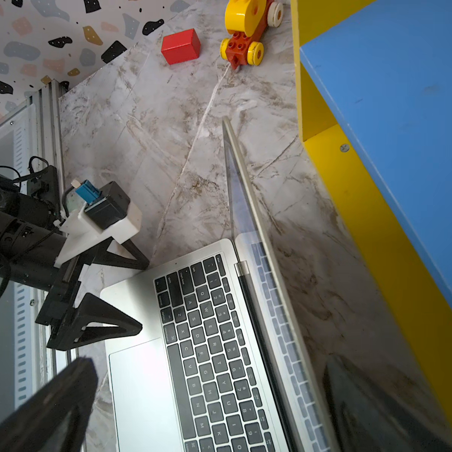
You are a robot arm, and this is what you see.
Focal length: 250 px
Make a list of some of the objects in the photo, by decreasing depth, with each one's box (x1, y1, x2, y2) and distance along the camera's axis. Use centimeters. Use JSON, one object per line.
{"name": "red toy block", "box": [161, 29, 201, 65], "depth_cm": 40.9}
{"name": "toy vehicle", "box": [220, 0, 283, 70], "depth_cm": 33.7}
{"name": "silver laptop", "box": [101, 119, 339, 452], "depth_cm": 29.5}

